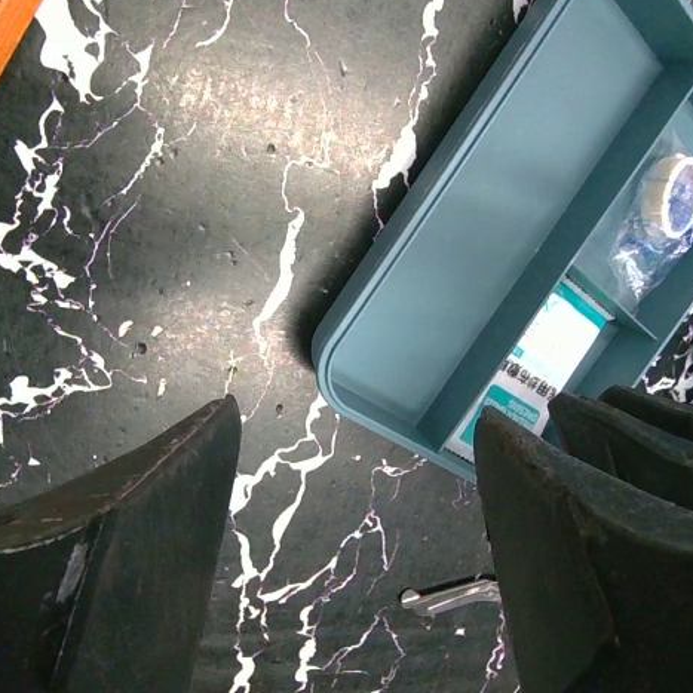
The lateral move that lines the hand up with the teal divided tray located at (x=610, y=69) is 112 millimetres to the right.
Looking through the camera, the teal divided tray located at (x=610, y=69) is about 256 millimetres away.
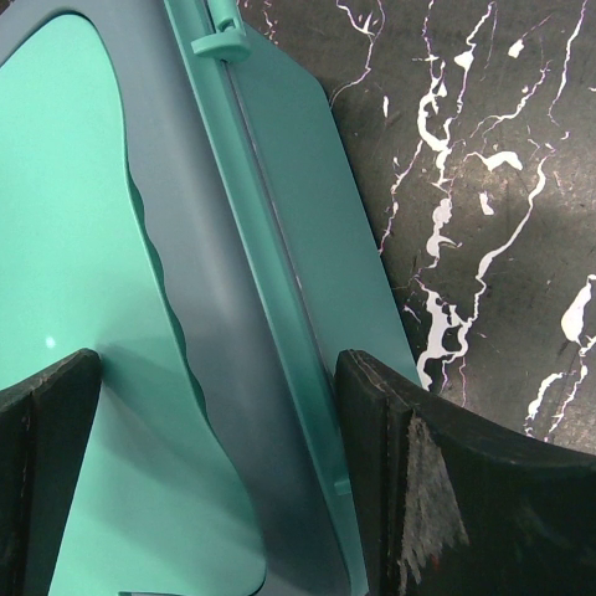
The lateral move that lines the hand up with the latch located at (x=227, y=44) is 5 millimetres to the right.
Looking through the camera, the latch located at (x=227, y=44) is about 134 millimetres away.
